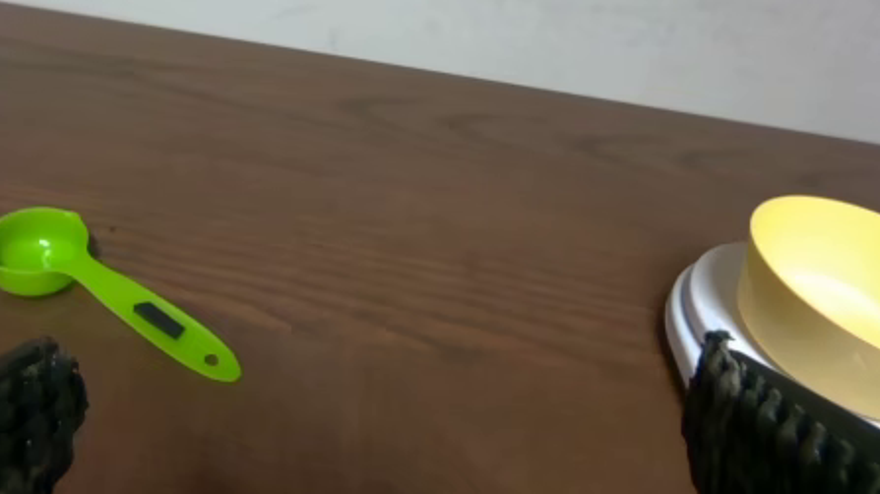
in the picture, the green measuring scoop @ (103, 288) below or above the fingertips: Above
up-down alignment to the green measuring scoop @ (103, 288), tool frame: Down 0.114 meters
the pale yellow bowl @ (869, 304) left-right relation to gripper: Right
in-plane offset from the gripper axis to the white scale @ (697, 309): Right 0.155 meters; down 0.138 meters
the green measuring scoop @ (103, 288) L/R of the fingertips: Left
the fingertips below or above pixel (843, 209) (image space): Below
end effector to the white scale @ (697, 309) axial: 0.184 meters
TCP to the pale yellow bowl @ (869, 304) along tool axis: 0.187 meters
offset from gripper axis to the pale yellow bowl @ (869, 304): Right 0.244 meters; down 0.137 meters
